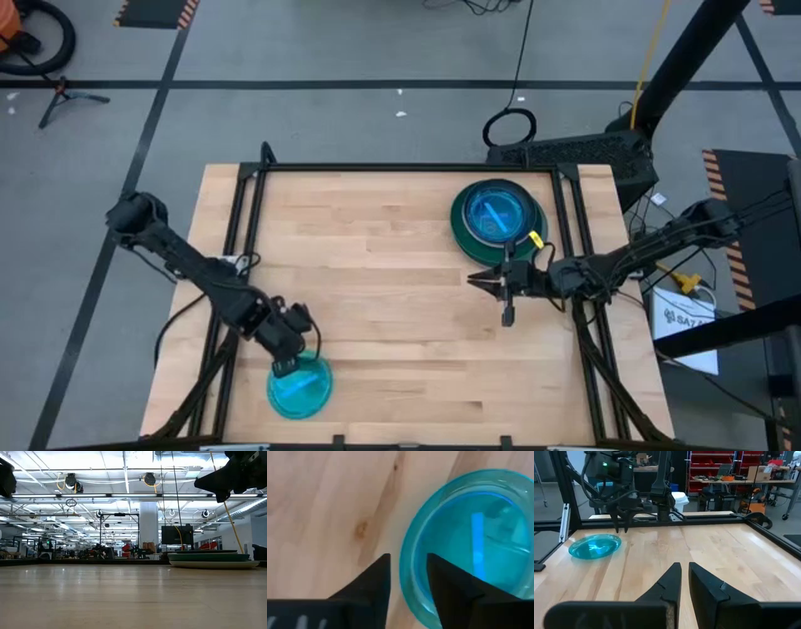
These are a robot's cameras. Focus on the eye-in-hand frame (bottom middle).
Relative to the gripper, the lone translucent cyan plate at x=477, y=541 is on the right.
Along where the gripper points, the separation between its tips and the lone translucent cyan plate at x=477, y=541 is 6.1 cm.
